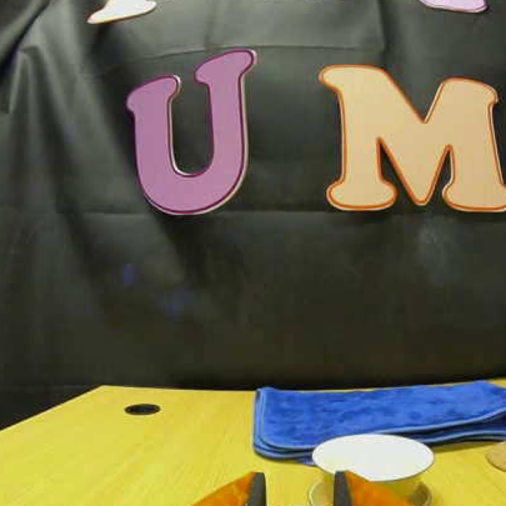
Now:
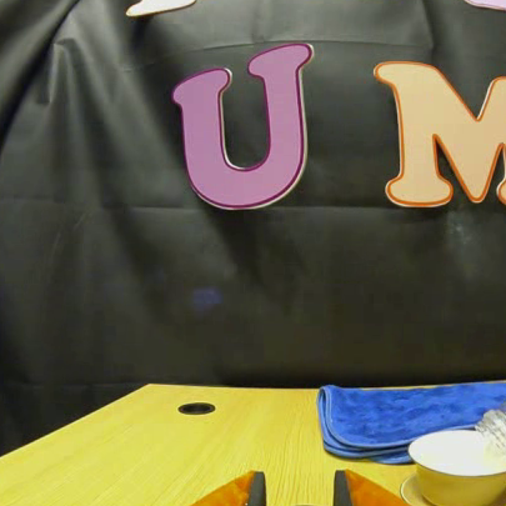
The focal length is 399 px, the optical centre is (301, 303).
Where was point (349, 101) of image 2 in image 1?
[295, 106]
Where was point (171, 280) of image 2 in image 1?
[121, 284]
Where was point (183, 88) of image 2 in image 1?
[135, 95]
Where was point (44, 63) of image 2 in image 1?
[7, 71]
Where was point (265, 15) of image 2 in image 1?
[219, 21]
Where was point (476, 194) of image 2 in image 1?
[420, 196]
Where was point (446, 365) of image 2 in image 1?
[392, 367]
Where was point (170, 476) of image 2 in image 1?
[102, 472]
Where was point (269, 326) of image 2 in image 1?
[214, 329]
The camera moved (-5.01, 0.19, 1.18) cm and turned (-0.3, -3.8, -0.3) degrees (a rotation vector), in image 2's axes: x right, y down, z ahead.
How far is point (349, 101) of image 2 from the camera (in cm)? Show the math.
Same point in image 1: (295, 106)
Lens distortion: too large to triangulate
Depth ≈ 60.9 cm
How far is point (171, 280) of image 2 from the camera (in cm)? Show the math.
Same point in image 1: (121, 284)
Lens distortion: too large to triangulate
Depth ≈ 65.7 cm
